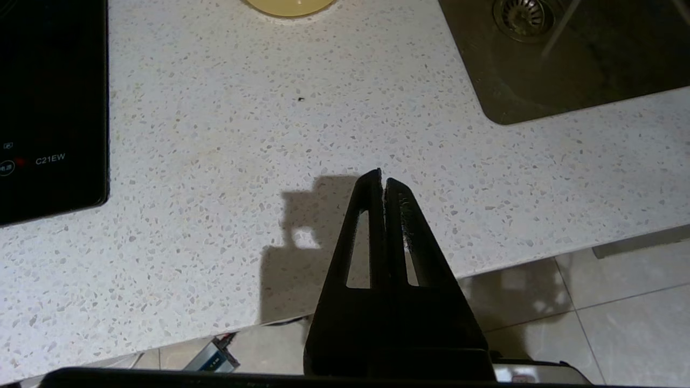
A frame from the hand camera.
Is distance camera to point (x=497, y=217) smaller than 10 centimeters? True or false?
False
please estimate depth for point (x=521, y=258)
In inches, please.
9.4 inches
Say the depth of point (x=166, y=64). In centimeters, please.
29.2 centimeters
